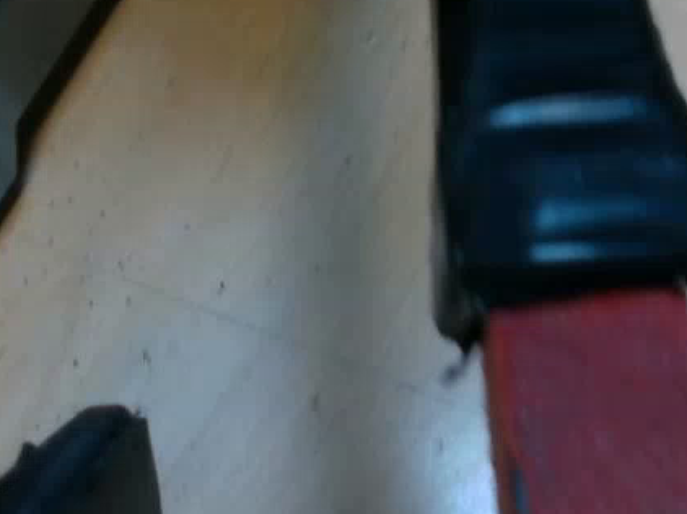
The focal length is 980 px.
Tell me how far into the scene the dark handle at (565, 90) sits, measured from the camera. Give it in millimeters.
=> 97 millimeters
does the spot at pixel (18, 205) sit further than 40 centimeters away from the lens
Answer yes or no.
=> no
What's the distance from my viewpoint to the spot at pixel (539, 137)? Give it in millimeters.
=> 95 millimeters
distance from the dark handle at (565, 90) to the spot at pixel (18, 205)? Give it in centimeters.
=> 21.2 centimeters
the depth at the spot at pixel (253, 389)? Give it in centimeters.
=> 25.7 centimeters
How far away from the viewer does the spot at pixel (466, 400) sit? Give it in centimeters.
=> 25.4 centimeters
